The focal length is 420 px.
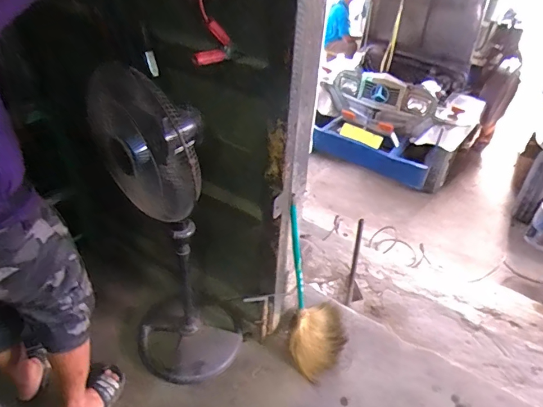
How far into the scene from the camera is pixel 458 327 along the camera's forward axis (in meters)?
2.190

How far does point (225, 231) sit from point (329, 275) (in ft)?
3.278

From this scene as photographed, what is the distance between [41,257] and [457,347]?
74.99 inches

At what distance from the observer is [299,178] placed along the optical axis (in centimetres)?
135.0

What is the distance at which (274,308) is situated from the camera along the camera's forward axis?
164.6 cm

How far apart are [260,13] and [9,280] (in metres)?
0.968

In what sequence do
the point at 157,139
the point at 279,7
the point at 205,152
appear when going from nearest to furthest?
1. the point at 157,139
2. the point at 279,7
3. the point at 205,152

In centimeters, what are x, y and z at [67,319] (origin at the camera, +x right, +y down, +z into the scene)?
(-60.4, 34.3, 125.1)

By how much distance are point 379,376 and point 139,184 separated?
47.36 inches

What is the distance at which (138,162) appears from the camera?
109.4cm

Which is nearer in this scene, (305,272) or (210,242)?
(210,242)

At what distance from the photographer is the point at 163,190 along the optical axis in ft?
3.685

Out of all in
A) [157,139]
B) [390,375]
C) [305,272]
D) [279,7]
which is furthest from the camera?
[305,272]

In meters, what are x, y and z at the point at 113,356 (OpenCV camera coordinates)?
(-0.602, 0.585, 1.610)

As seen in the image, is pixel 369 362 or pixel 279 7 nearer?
pixel 279 7

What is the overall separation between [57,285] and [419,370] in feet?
4.493

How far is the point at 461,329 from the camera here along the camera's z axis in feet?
7.157

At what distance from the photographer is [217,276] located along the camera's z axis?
177.6 centimetres

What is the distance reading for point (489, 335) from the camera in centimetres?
215.8

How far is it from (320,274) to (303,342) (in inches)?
31.31

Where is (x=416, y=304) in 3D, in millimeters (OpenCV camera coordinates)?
(785, 551, 2289)

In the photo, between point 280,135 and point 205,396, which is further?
point 205,396

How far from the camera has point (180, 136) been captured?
3.564 feet
